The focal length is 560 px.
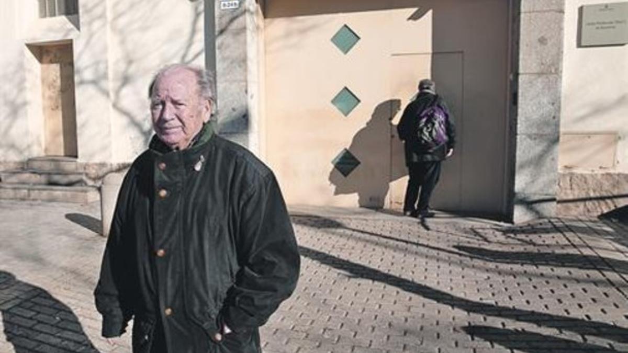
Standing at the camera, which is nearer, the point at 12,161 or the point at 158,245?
the point at 158,245

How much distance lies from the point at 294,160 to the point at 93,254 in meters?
3.52

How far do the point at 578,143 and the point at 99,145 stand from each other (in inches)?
287

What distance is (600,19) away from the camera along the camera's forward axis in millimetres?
6977

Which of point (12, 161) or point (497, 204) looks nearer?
point (497, 204)

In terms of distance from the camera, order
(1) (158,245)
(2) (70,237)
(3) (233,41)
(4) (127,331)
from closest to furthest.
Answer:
1. (1) (158,245)
2. (4) (127,331)
3. (2) (70,237)
4. (3) (233,41)

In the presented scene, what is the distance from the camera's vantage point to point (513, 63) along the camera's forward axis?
7309 millimetres

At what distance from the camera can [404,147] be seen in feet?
25.5

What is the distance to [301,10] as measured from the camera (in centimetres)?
834

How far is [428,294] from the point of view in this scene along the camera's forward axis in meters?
4.81

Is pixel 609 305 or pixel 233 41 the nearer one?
pixel 609 305

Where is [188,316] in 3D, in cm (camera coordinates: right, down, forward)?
(-48, 53, 212)

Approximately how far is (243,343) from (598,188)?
6385mm

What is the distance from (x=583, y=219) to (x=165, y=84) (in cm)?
642

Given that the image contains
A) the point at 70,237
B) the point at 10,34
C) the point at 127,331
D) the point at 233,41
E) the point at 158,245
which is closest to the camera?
the point at 158,245

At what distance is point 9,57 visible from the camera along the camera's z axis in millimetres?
9852

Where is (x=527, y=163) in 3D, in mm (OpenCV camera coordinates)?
(2717, -160, 7133)

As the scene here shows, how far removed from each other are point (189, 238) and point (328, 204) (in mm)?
6548

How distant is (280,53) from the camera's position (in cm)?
852

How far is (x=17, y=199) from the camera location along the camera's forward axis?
9.37 m

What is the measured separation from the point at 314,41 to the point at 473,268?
14.2 ft

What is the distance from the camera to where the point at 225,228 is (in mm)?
2156

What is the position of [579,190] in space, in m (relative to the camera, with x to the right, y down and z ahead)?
(3.43, 0.18, 7.22)
